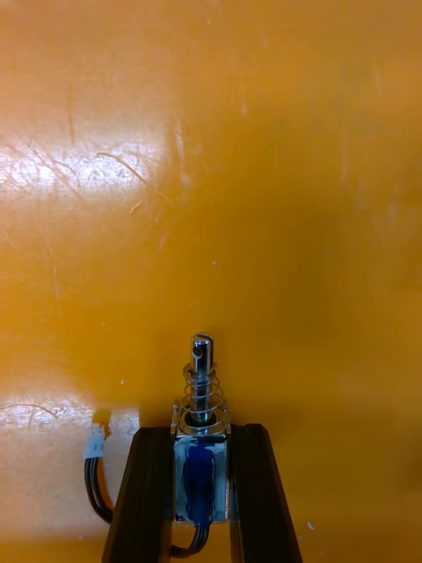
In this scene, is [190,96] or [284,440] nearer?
[190,96]

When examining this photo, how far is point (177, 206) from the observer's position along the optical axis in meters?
0.086

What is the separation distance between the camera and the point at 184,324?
93 millimetres

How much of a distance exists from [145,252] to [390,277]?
2.58 inches

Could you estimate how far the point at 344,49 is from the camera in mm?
79

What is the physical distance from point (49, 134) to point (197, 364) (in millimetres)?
67

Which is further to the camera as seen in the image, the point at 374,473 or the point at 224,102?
the point at 374,473

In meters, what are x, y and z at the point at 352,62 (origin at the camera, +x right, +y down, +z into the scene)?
(0.035, -0.049, 0.080)

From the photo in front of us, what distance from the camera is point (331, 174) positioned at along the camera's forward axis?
0.280 feet

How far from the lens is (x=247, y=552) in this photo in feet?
0.208

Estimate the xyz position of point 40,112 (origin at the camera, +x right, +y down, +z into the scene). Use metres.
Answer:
(-0.038, -0.038, 0.080)

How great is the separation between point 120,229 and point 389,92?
0.073 meters

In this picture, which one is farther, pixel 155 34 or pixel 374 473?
pixel 374 473

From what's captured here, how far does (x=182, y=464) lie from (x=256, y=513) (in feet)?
0.081

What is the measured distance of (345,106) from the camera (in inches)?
3.22

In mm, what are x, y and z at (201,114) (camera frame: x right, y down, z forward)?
(0, -37, 81)

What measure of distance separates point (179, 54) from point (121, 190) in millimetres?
34

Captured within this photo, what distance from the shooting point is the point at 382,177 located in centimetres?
8.6

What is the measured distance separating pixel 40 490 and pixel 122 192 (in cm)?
9.4

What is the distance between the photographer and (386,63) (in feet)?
0.262

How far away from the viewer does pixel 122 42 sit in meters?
0.077
